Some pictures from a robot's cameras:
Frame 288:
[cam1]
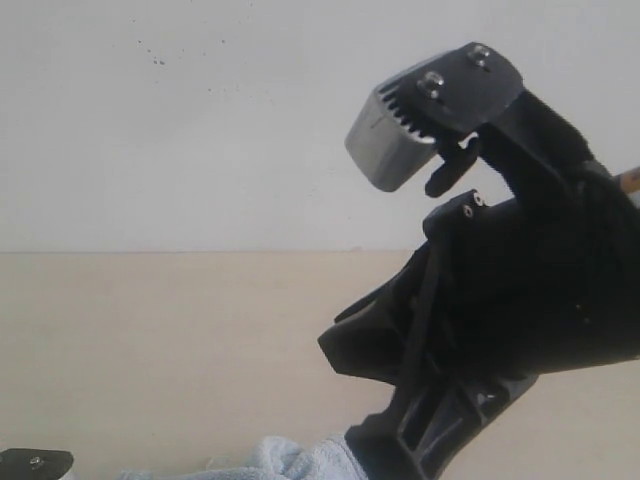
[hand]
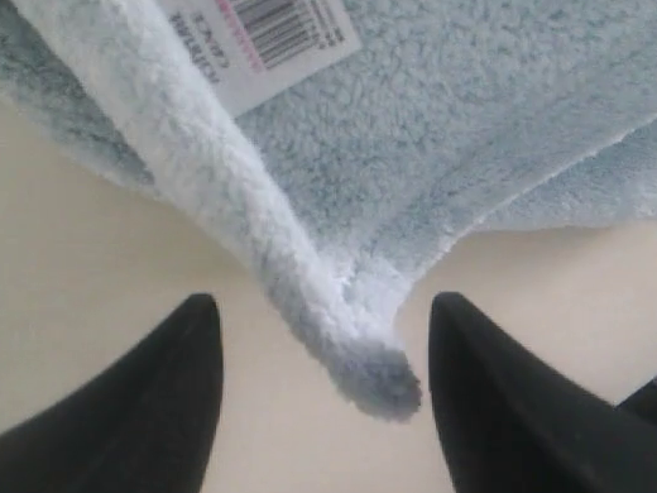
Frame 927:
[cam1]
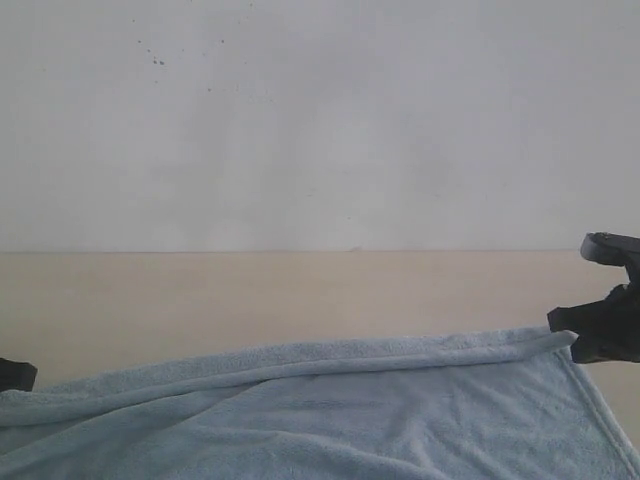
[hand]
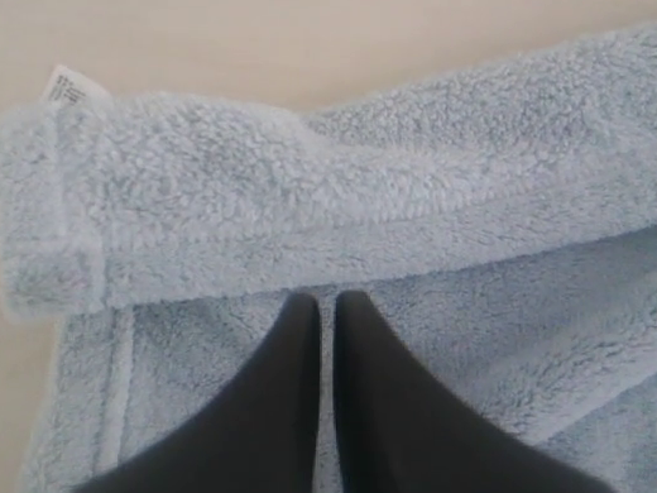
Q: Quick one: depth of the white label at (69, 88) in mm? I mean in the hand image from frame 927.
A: 186
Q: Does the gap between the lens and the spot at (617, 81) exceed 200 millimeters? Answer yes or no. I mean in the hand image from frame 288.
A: No
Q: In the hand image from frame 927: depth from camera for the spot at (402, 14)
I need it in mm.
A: 183
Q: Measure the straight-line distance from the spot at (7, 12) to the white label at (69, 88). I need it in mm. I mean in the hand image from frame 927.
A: 33
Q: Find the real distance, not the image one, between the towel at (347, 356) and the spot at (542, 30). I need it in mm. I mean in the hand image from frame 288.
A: 74
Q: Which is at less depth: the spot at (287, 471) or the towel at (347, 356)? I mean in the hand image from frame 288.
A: towel at (347, 356)
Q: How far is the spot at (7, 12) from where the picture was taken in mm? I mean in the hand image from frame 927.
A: 190
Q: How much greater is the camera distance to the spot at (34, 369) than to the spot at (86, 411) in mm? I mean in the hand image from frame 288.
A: 81
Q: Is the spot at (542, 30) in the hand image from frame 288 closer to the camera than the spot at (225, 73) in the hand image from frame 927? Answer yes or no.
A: Yes
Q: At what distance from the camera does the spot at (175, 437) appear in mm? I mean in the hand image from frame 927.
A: 70
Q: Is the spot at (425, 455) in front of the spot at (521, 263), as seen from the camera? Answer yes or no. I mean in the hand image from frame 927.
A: Yes
